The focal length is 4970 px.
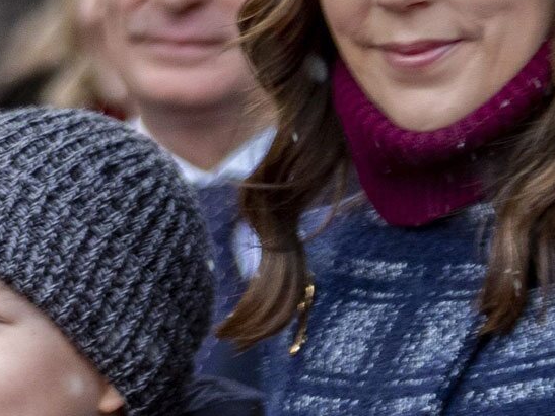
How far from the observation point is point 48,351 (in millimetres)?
6136

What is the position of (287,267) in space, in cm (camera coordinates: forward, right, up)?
(571, 1, -7)

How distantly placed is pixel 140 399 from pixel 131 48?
166 centimetres

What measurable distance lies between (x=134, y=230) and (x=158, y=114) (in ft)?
5.07

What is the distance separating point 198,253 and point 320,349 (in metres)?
0.93

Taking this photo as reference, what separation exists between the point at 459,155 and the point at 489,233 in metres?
0.11

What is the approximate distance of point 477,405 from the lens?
504 centimetres

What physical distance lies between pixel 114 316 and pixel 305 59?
0.53 meters

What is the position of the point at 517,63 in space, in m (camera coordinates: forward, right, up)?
(5.26, 0.25, 0.15)

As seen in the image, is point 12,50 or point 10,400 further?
point 12,50

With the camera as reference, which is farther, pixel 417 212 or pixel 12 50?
pixel 12 50

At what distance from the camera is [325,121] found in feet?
19.2

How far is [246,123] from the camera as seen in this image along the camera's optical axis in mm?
7638

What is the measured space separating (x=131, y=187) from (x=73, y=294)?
0.81 feet

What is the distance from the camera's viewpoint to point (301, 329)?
562 centimetres

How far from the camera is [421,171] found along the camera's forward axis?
17.6ft

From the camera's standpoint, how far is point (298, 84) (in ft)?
19.1

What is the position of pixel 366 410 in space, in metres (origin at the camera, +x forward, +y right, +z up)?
(5.24, 0.09, -0.21)

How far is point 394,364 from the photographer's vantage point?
17.3ft

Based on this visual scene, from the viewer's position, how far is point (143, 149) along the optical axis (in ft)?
21.3
